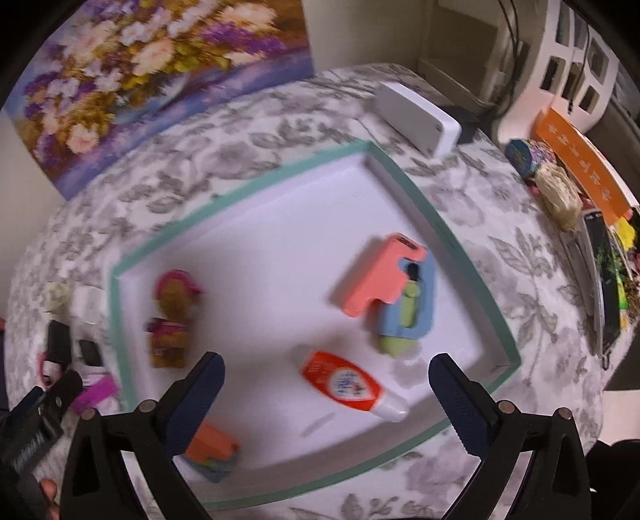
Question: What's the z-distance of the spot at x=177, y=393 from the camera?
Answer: 0.069m.

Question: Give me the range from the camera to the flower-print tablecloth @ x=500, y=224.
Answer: 0.194m.

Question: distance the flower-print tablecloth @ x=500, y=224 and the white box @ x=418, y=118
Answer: 0.138m.

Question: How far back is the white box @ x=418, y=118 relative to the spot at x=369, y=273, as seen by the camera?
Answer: 0.040m.

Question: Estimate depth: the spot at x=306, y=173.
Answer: 0.205m.

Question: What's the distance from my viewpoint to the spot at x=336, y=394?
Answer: 0.139m.

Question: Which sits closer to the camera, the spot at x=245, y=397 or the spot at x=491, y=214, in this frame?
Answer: The spot at x=245, y=397.

